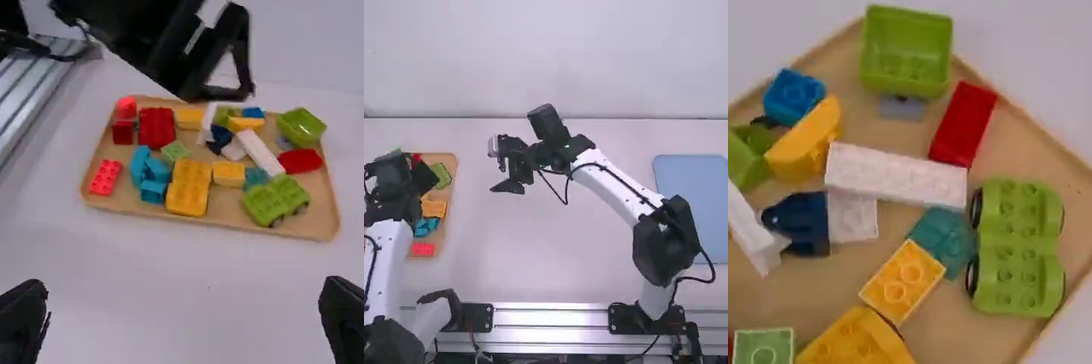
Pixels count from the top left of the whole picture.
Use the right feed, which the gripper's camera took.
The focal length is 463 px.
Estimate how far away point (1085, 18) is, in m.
0.433
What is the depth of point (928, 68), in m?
0.336
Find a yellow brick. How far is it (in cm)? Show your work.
Pixel: (902, 281)
Edges: (877, 311), (929, 254)
Size in the image = √((929 − 877)² + (311 − 254)²) = 77 px
Physical size ≈ 4.8 cm
Depth = focal length × physical size ÷ size in the image = 463 × 4.8 ÷ 77 = 28.9 cm
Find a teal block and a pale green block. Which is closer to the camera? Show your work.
Teal block: pixel (942, 239), depth ≈ 31.2 cm
Pale green block: pixel (764, 357), depth ≈ 25.9 cm
Comparison: 25.9 < 31.2
Closer: pale green block
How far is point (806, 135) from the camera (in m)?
0.303
